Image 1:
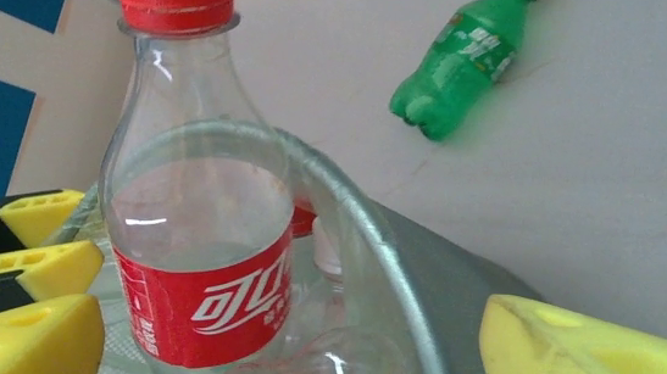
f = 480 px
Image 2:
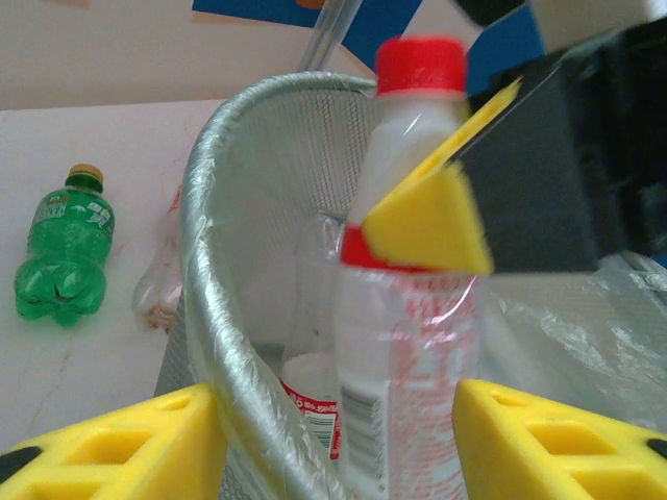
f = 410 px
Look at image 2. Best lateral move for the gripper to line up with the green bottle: left.
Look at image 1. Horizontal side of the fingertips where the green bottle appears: right
